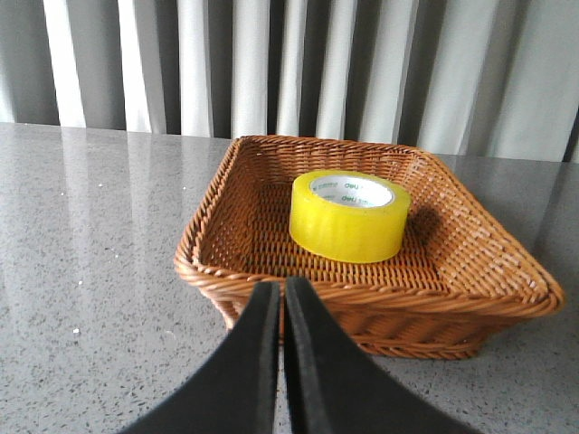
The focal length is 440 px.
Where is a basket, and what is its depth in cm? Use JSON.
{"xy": [217, 270], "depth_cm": 26.8}
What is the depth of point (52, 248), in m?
0.411
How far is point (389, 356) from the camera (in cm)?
30.7
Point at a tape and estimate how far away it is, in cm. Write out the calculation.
Position in the image: (348, 215)
Endpoints: (290, 211), (406, 222)
Apparent size = sqrt((406 - 290)^2 + (222 - 211)^2) = 117 px
Actual size ≈ 10.7 cm
Depth = focal length * actual size / apparent size = 440 * 10.7 / 117 = 40.2 cm
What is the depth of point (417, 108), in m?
0.793
